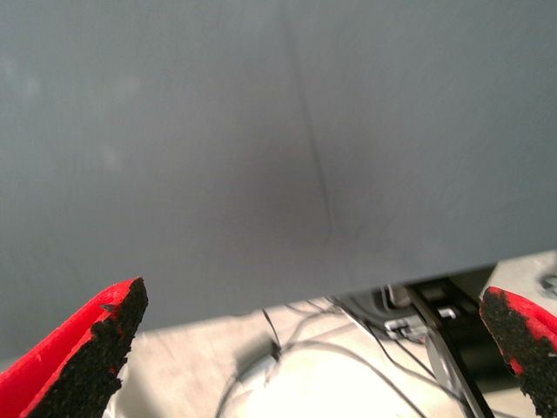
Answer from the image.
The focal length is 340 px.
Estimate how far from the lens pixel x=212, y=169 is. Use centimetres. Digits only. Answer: 29.7
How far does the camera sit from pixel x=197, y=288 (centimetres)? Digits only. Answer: 34.7
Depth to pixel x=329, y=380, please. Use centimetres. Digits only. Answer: 160.5
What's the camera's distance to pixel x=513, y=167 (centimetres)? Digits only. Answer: 30.2
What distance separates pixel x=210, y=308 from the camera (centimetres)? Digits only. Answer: 35.7
